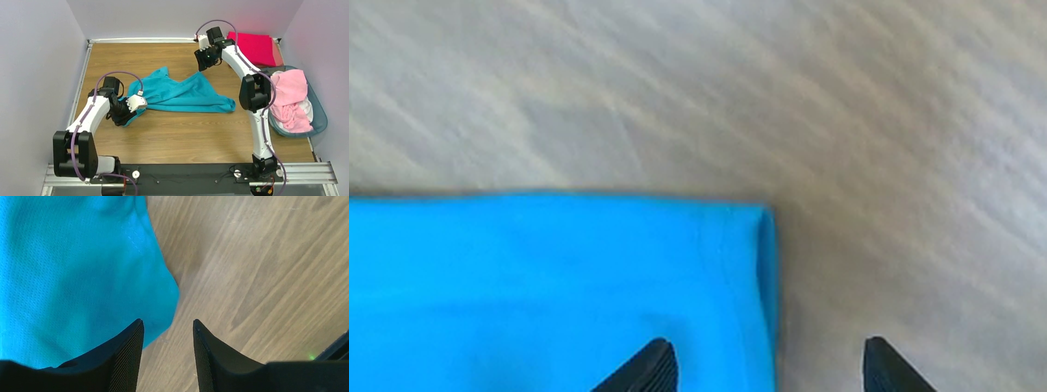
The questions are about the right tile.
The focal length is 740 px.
> Is the teal hem at (476, 204) beyond where the jaws end up after a 30 millimeters advance along their pointing direction? Yes or no?
Yes.
> how far left-right is the teal hem at (476, 204) relative to the hand
Answer in millimeters. Digits only. Use signs: + is right.
-78
